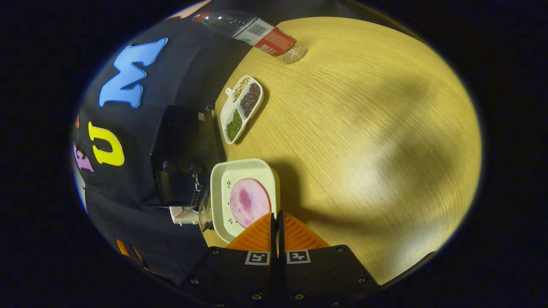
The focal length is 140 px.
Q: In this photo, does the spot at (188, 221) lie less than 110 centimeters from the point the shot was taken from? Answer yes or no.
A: Yes
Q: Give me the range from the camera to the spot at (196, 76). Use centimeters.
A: About 34.5 centimeters
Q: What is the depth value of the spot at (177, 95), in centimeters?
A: About 36.3 centimeters
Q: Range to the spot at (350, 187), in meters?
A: About 0.119 meters
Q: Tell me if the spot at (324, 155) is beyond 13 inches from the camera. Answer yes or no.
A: No
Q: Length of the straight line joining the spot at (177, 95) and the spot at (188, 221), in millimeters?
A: About 678 millimeters
